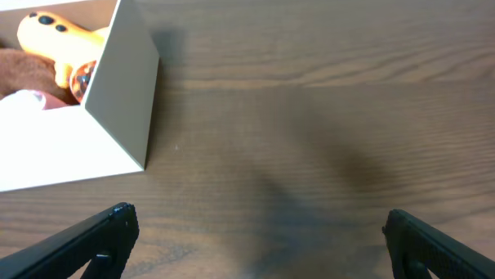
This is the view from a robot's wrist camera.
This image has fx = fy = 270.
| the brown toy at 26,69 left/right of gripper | left |
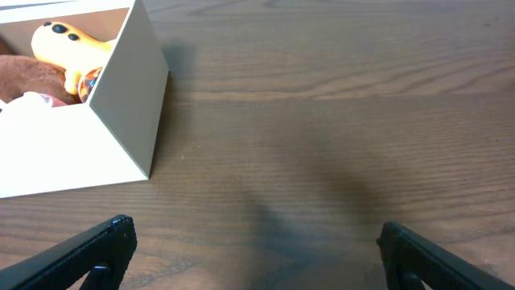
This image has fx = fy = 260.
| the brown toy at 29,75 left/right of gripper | left |
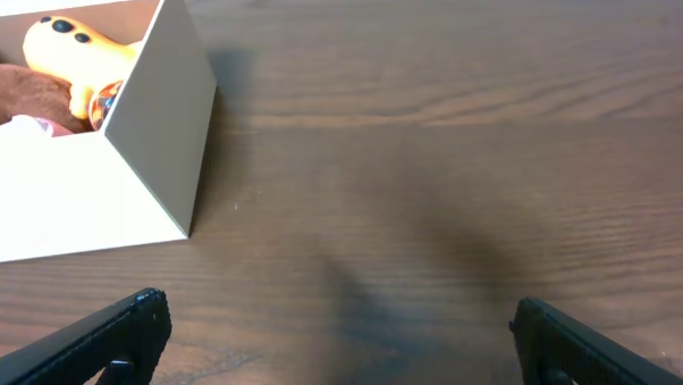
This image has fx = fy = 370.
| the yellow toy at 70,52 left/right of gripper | left |
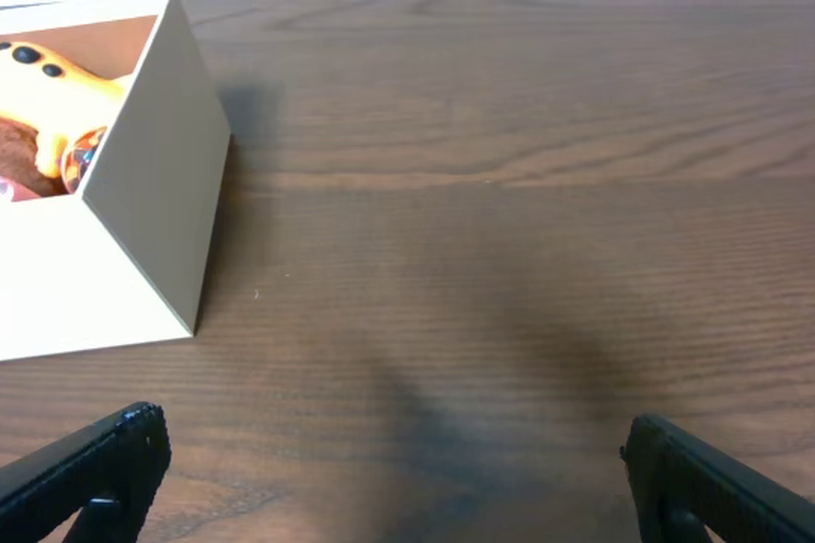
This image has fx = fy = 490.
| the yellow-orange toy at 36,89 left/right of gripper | left |
